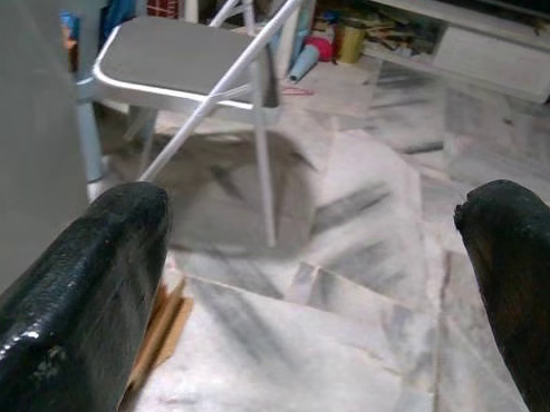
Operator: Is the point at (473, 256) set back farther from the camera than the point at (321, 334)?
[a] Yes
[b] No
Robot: b
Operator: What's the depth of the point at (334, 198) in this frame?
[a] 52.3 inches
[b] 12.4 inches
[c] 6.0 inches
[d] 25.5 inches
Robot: a
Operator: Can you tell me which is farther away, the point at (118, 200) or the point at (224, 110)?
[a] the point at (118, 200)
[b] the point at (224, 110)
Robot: b
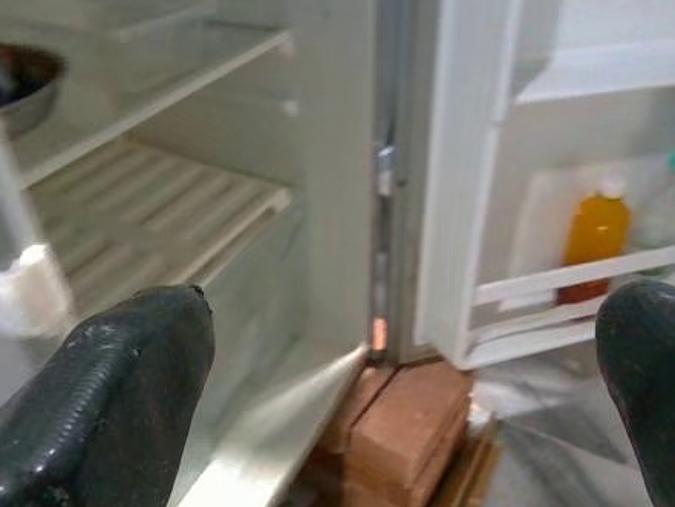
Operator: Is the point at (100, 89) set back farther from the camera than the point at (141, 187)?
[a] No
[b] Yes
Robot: a
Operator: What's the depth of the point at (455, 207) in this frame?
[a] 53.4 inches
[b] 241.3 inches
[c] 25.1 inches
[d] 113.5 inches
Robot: c
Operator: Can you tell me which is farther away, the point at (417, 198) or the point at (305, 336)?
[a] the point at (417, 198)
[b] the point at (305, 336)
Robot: b
